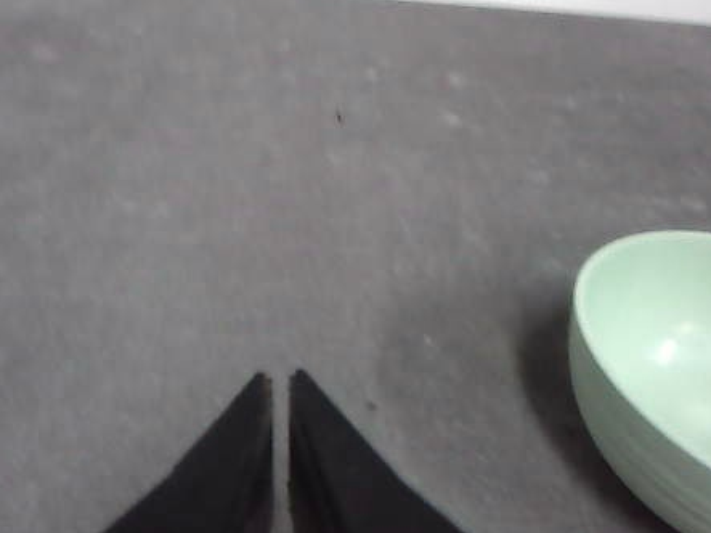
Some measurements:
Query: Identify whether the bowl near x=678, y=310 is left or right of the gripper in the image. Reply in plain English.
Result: In this image, the bowl near x=678, y=310 sits on the gripper's right.
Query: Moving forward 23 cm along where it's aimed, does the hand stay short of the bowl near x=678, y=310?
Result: nope
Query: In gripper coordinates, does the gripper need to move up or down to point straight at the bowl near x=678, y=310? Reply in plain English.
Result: For pointing at the bowl near x=678, y=310, the required vertical shift in the gripper's own frame is down.
